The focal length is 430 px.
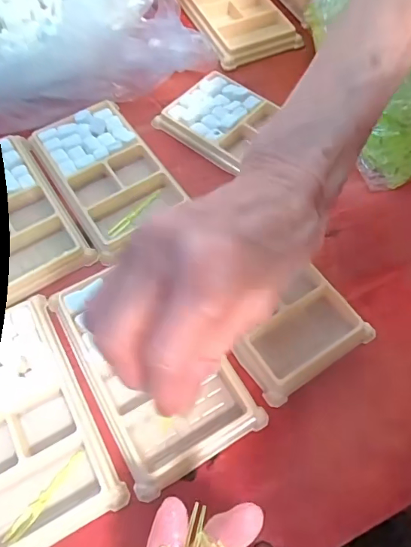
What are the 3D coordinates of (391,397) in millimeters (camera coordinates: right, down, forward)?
(108, 72, 251)

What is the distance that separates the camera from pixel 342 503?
22.7 cm

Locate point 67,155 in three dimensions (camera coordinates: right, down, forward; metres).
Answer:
(-0.106, -0.091, 0.333)

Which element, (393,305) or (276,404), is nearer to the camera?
(276,404)

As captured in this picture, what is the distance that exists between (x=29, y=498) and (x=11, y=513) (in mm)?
11

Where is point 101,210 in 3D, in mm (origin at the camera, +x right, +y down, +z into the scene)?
(-75, -45, 310)

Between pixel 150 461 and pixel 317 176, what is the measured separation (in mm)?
173

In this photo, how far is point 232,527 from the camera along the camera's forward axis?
0.174 meters

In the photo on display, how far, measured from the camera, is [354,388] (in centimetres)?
25.4

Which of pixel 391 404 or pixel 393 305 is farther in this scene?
pixel 393 305

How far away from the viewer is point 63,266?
0.962 ft

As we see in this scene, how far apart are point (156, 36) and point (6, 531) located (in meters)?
0.353

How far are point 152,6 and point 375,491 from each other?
1.410 ft

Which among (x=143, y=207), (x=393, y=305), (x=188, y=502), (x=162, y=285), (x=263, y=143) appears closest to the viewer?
(x=162, y=285)

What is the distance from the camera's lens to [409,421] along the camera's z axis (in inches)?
9.65

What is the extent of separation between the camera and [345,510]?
8.86 inches

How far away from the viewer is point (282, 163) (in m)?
0.194

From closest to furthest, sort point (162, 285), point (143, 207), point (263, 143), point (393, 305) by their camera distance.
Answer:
point (162, 285) < point (263, 143) < point (393, 305) < point (143, 207)

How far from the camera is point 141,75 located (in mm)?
366

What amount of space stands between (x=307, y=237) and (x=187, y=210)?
54mm

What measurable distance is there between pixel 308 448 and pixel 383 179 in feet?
0.672

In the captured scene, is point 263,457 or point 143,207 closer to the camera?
point 263,457

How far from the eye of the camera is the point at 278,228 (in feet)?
0.562
